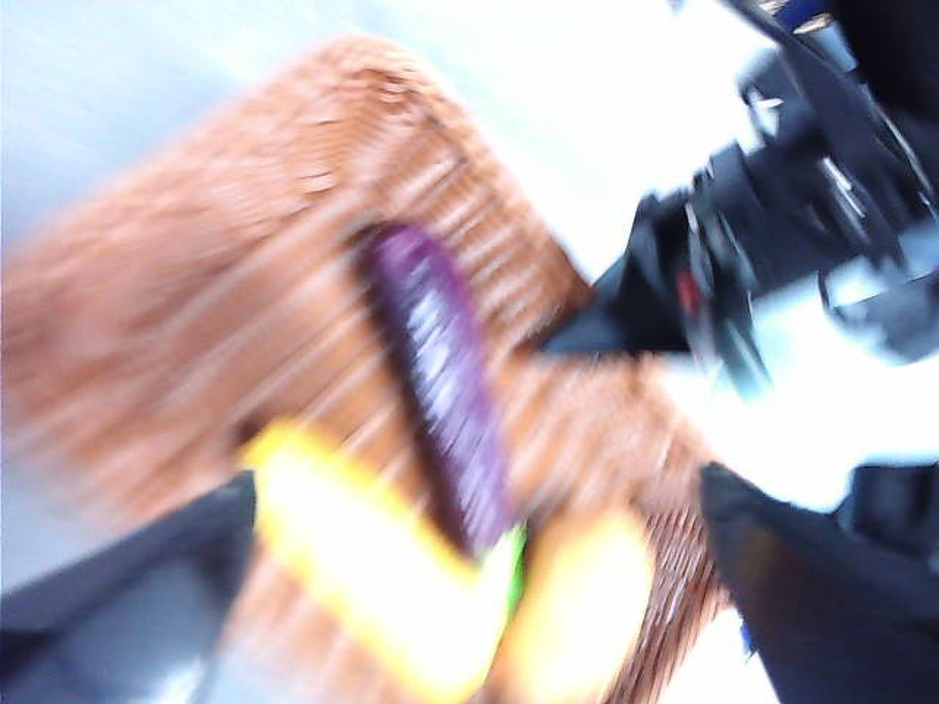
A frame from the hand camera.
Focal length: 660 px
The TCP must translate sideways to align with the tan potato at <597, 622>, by 1.1 centimetres to the right.
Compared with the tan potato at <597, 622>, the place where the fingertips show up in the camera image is higher.
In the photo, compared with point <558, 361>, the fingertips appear lower.
